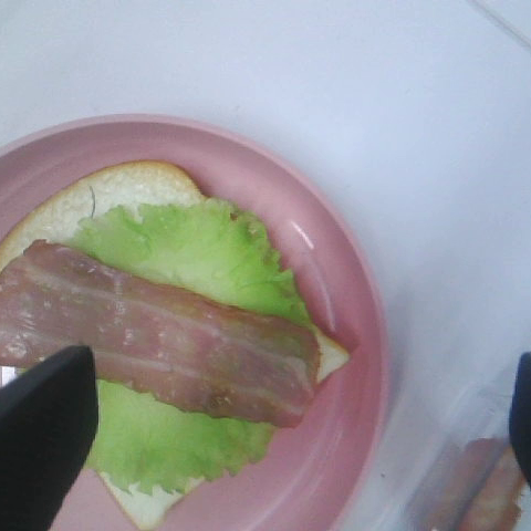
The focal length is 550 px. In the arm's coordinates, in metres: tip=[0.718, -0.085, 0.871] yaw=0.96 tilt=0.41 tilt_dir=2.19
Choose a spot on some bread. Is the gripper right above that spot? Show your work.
Bread: pixel (135, 183)
Spot straight below the gripper: (265, 327)
Gap right in the picture: about -0.053 m
Gap up in the picture: about 0.060 m
Picture right, in the arm's axes = (cos(yaw), sin(yaw)) = (cos(0.96), sin(0.96)) = (0.574, 0.819)
Picture up, in the arm's axes = (-sin(yaw), cos(yaw)) = (-0.819, 0.574)
Move = gap right * picture right + gap up * picture up = -0.053 * (0.574, 0.819) + 0.060 * (-0.819, 0.574) = (-0.080, -0.009) m
Goal = tip + move = (0.718, -0.085) + (-0.080, -0.009) = (0.638, -0.094) m
Length of the move = sqrt((-0.080)^2 + (-0.009)^2) = 0.081 m
Lined up (within 0.02 m)? 0.081 >= 0.02, so no
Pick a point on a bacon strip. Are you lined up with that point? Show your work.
Bacon strip: pixel (218, 360)
Spot straight below the gripper: (265, 327)
Gap right in the picture: about -0.019 m
Gap up in the picture: about -0.012 m
Picture right, in the arm's axes = (cos(yaw), sin(yaw)) = (cos(0.96), sin(0.96)) = (0.574, 0.819)
Picture up, in the arm's axes = (-sin(yaw), cos(yaw)) = (-0.819, 0.574)
Move = gap right * picture right + gap up * picture up = -0.019 * (0.574, 0.819) + (-0.012) * (-0.819, 0.574) = (-0.001, -0.022) m
Goal = tip + move = (0.718, -0.085) + (-0.001, -0.022) = (0.717, -0.107) m
Length of the move = sqrt((-0.001)^2 + (-0.022)^2) = 0.022 m
Lined up (within 0.02 m)? 0.022 >= 0.02, so no
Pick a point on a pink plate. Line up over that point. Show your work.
Pink plate: pixel (302, 487)
Spot straight below the gripper: (265, 327)
Gap right in the picture: about 0.018 m
Gap up in the picture: about -0.073 m
Picture right, in the arm's axes = (cos(yaw), sin(yaw)) = (cos(0.96), sin(0.96)) = (0.574, 0.819)
Picture up, in the arm's axes = (-sin(yaw), cos(yaw)) = (-0.819, 0.574)
Move = gap right * picture right + gap up * picture up = 0.018 * (0.574, 0.819) + (-0.073) * (-0.819, 0.574) = (0.070, -0.027) m
Goal = tip + move = (0.718, -0.085) + (0.070, -0.027) = (0.788, -0.112) m
Length of the move = sqrt(0.070^2 + (-0.027)^2) = 0.075 m
Lined up to begin with (within 0.02 m)? 0.075 >= 0.02, so no
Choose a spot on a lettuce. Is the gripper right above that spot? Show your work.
Lettuce: pixel (209, 248)
Spot straight below the gripper: (265, 327)
Gap right in the picture: about -0.022 m
Gap up in the picture: about 0.032 m
Picture right, in the arm's axes = (cos(yaw), sin(yaw)) = (cos(0.96), sin(0.96)) = (0.574, 0.819)
Picture up, in the arm's axes = (-sin(yaw), cos(yaw)) = (-0.819, 0.574)
Move = gap right * picture right + gap up * picture up = -0.022 * (0.574, 0.819) + 0.032 * (-0.819, 0.574) = (-0.039, 0.000) m
Goal = tip + move = (0.718, -0.085) + (-0.039, 0.000) = (0.679, -0.085) m
Length of the move = sqrt((-0.039)^2 + 0.000^2) = 0.039 m
Lined up (within 0.02 m)? 0.039 >= 0.02, so no
